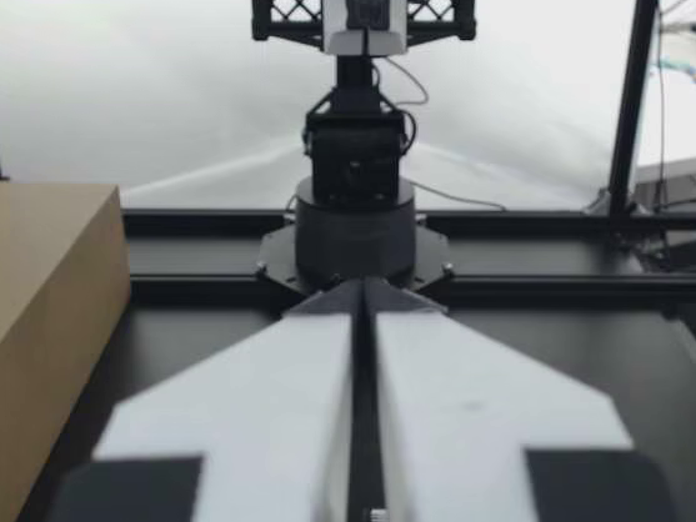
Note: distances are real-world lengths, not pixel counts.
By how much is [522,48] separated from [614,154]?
0.554ft

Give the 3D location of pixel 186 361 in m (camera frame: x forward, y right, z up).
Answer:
(0.704, -0.141, -0.088)

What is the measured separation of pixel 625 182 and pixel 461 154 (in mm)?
221

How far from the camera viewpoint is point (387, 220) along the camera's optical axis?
30.07 inches

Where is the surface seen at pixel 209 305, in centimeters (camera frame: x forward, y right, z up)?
(79.0, -13.6, -4.4)

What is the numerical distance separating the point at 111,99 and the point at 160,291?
29.3 centimetres

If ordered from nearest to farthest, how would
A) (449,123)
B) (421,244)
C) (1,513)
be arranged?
(1,513) < (421,244) < (449,123)

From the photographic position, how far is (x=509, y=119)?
1002mm

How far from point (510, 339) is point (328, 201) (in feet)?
0.71

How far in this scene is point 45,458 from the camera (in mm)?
587

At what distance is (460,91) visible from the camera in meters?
1.01

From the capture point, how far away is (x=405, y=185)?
2.694 feet

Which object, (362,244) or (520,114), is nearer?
(362,244)

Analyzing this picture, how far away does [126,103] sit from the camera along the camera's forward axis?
975 millimetres

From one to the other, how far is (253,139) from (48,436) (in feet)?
1.81

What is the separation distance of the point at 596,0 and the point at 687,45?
975 millimetres

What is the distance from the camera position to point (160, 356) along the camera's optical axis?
0.71m

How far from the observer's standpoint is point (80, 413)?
63.9 centimetres

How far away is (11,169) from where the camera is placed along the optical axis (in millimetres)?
965

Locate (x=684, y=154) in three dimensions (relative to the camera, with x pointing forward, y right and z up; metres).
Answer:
(1.140, 0.487, 0.155)

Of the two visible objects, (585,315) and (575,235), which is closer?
(585,315)

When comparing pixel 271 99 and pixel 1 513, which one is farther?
pixel 271 99

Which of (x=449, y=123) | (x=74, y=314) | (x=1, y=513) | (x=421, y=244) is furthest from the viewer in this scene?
(x=449, y=123)
